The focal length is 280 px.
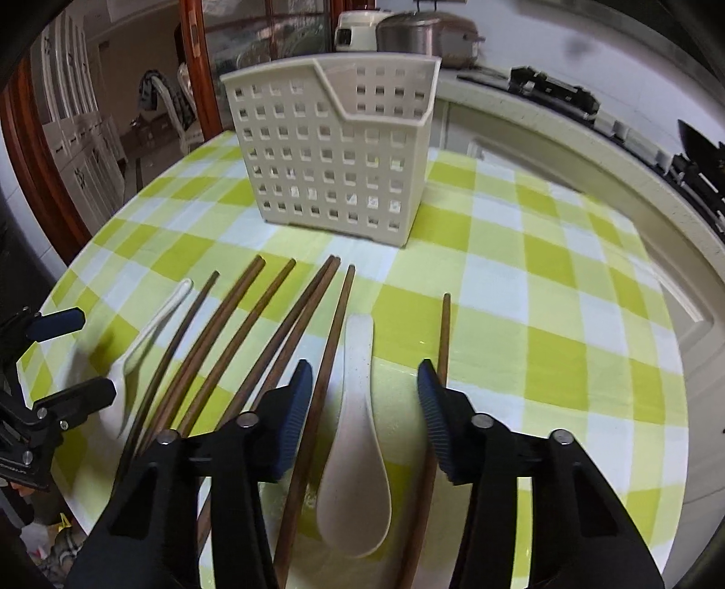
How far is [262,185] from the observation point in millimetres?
222

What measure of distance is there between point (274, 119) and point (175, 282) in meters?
0.164

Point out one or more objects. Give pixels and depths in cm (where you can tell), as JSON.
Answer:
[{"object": "green checked tablecloth", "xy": [520, 281], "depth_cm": 20.6}, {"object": "perforated cream utensil holder", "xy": [337, 153], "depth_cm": 17.4}, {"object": "steel pot", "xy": [428, 38]}, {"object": "beige spoon", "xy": [356, 435], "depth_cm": 13.0}]

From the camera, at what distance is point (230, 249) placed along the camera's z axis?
23.5 centimetres

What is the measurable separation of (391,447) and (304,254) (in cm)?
16.1

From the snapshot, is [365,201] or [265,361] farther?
[365,201]

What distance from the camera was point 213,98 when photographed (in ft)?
2.524

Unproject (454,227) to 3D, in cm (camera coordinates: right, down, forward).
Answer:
(8.4, -6.7, 24.7)

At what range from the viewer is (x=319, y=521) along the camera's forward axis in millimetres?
98

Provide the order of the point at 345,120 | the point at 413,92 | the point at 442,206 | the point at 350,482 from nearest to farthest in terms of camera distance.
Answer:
the point at 350,482 < the point at 345,120 < the point at 413,92 < the point at 442,206

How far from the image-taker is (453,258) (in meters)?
0.222

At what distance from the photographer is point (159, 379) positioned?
15.6 cm

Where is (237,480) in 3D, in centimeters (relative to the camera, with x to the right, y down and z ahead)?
(-3.1, 4.4, 5.3)

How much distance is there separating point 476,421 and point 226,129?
1295 mm

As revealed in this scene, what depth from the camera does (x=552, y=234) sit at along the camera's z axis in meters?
0.247

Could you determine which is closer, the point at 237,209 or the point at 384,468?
the point at 384,468

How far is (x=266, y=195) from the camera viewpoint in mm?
226

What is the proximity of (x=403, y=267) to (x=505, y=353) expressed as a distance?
0.101 meters
